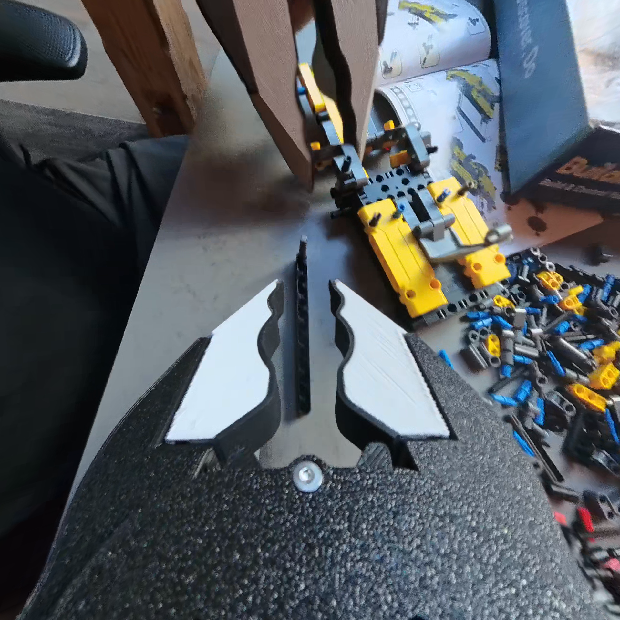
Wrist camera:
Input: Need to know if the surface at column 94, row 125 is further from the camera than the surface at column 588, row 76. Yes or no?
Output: Yes.
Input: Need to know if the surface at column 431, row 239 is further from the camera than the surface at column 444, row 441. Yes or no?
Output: Yes.
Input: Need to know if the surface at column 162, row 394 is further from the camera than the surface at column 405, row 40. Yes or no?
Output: No.
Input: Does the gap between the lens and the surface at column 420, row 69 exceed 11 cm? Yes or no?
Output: Yes.
